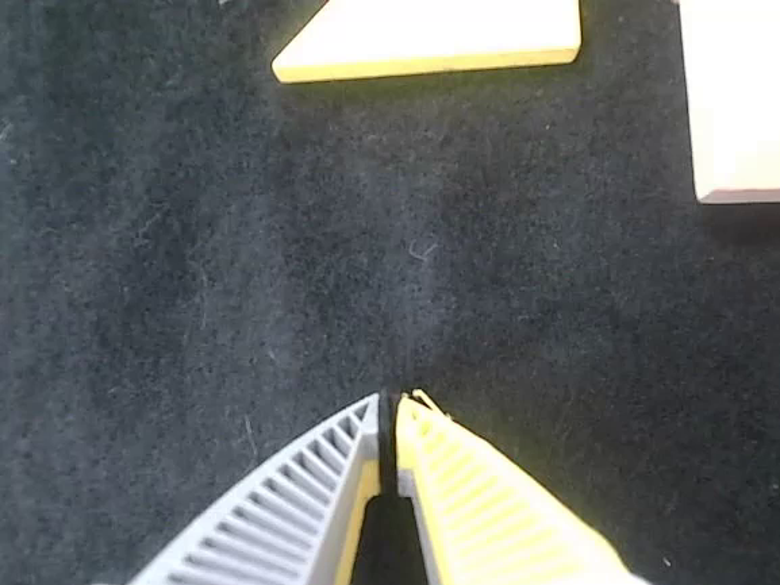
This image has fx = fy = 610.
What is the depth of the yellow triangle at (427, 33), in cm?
13.3
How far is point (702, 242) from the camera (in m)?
0.13
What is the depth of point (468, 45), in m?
0.13
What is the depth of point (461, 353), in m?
0.13
